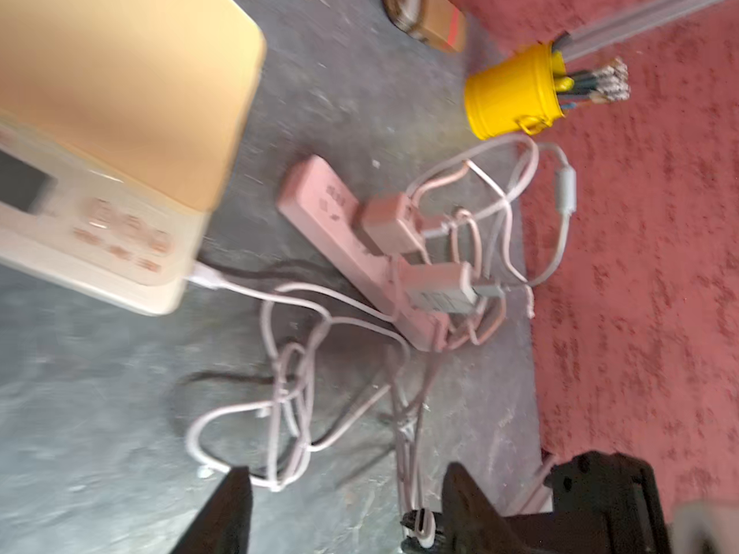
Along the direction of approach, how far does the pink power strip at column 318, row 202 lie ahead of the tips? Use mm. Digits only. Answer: 209
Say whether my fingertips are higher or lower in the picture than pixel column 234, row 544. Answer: higher
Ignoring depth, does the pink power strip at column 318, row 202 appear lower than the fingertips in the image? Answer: no
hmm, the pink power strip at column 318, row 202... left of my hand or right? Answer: left
